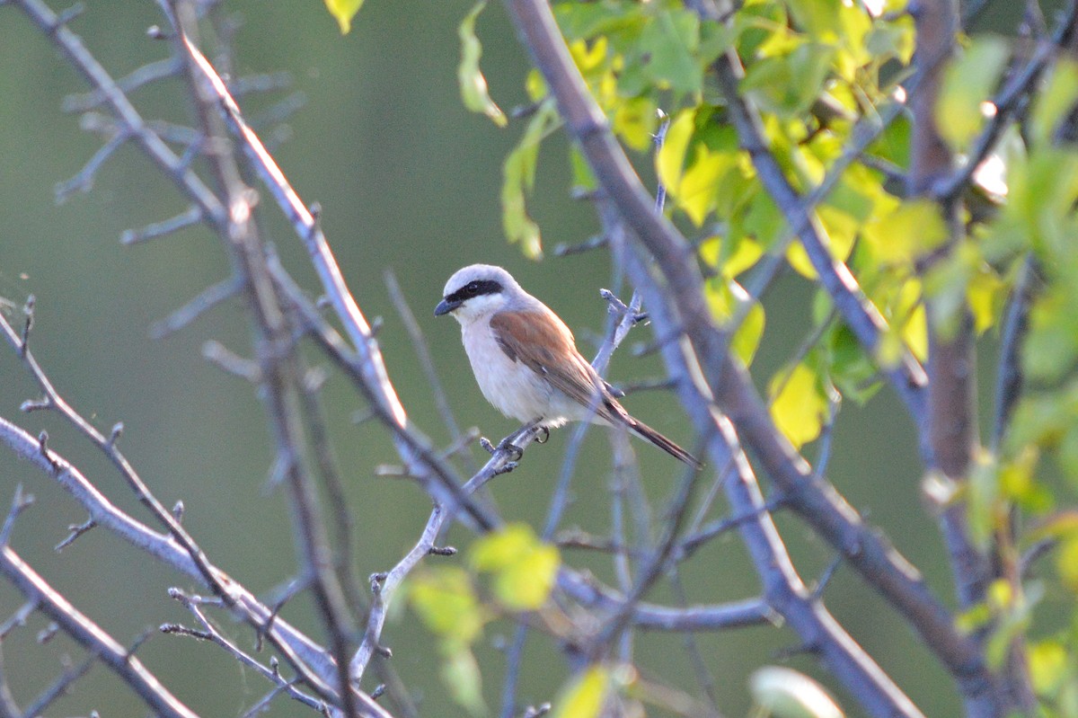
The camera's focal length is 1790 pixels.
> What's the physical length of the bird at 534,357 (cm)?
16.3 cm
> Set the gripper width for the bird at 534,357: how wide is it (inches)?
2.2 in
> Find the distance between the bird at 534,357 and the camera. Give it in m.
0.925 m
